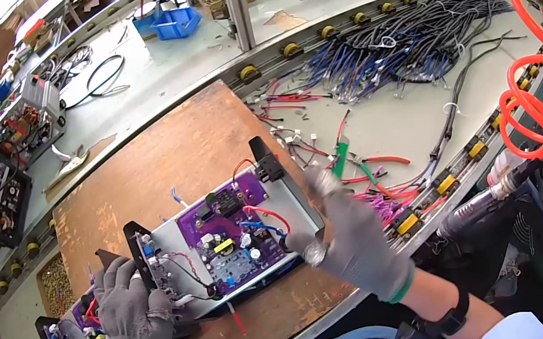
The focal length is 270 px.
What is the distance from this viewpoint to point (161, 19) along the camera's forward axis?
2.620 feet

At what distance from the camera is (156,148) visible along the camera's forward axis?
0.619m

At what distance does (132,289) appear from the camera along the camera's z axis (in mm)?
264

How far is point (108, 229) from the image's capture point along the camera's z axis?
0.547 m

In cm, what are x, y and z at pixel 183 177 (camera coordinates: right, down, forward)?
(-19.3, 1.6, 57.4)

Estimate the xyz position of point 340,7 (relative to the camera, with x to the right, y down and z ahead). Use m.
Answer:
(0.219, -0.546, 0.777)

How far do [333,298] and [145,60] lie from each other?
2.834ft

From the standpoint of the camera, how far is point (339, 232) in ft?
0.864

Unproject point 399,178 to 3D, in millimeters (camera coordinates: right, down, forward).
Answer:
(290, 21, 575)

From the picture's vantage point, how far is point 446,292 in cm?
23.7

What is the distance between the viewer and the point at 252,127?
60.0 centimetres

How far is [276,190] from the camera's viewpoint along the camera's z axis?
1.281ft

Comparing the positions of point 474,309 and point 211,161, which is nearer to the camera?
point 474,309

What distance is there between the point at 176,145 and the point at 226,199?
316 mm

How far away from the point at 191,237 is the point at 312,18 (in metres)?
0.731

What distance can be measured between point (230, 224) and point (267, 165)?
93 mm

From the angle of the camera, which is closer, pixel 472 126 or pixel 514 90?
pixel 514 90

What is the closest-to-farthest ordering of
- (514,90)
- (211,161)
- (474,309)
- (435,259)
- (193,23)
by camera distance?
(514,90)
(474,309)
(435,259)
(211,161)
(193,23)

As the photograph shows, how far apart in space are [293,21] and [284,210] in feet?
2.123

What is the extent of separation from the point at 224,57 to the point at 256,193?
0.493m

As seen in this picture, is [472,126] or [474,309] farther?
[472,126]

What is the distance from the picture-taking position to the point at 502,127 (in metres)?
0.241

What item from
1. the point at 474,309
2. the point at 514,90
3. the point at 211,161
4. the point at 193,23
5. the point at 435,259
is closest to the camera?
the point at 514,90
